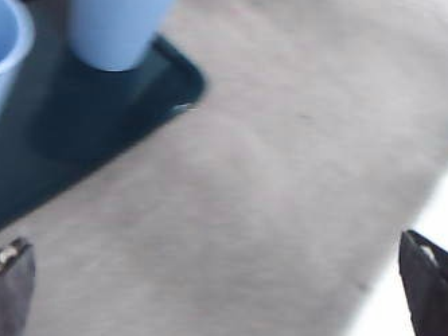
Would the gripper still be short of the tray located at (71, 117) after advancing 5.5in in the direction it points?
A: No
B: Yes
B: Yes
How far across, left or right, is the tray from the jaws?
A: left 4.2in
B: right 4.2in
A: left 4.2in
